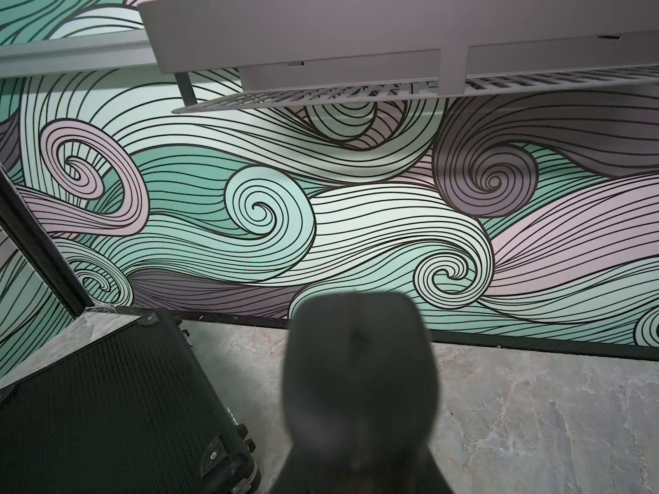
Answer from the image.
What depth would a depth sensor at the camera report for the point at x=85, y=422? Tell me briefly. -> 0.33m from the camera.
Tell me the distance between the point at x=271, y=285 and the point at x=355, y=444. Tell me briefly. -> It's about 0.45m.
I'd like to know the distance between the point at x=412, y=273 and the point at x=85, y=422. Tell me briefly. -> I'd say 0.43m.
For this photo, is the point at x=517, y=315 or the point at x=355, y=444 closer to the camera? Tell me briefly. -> The point at x=355, y=444.
